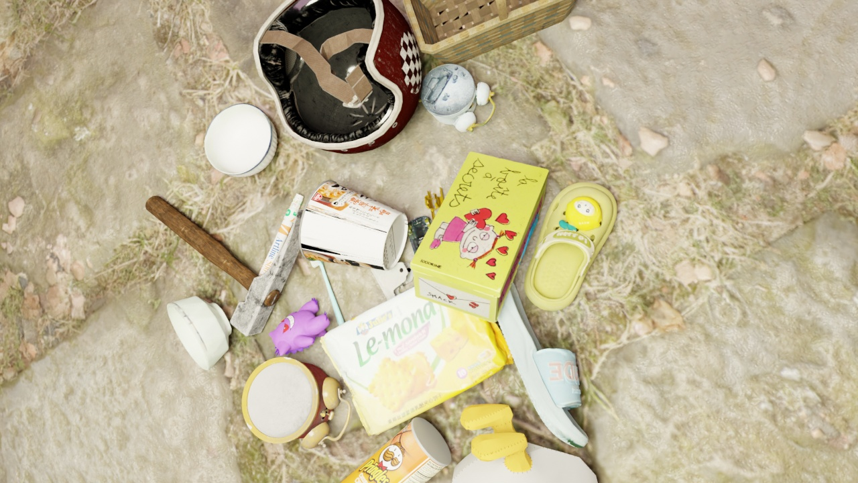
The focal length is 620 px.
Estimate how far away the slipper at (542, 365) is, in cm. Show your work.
Edges: (512, 284), (582, 447)
Actual size parallel to the image plane ≈ 23.5 cm
Size in the image = √((582 − 512)² + (447 − 284)²) = 177 px
Distance from the camera = focal length × actual size ÷ size in the image = 620 × 23.5 ÷ 177 = 82.3 cm
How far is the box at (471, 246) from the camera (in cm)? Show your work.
Edges: (507, 159), (446, 306)
Actual size parallel to the image plane ≈ 21.3 cm
Size in the image = √((507 − 446)² + (306 − 159)²) = 159 px
Distance from the camera = focal length × actual size ÷ size in the image = 620 × 21.3 ÷ 159 = 83.1 cm
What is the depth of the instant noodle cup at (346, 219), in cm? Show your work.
Edges: (301, 216), (408, 231)
Actual size parallel to the image plane ≈ 15.6 cm
Size in the image = √((408 − 301)² + (231 − 216)²) = 108 px
Distance from the camera = focal length × actual size ÷ size in the image = 620 × 15.6 ÷ 108 = 89.6 cm
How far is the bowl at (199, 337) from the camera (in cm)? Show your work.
Edges: (170, 302), (209, 369)
Actual size parallel to the image plane ≈ 11.8 cm
Size in the image = √((209 − 170)² + (369 − 302)²) = 78 px
Distance from the camera = focal length × actual size ÷ size in the image = 620 × 11.8 ÷ 78 = 93.8 cm
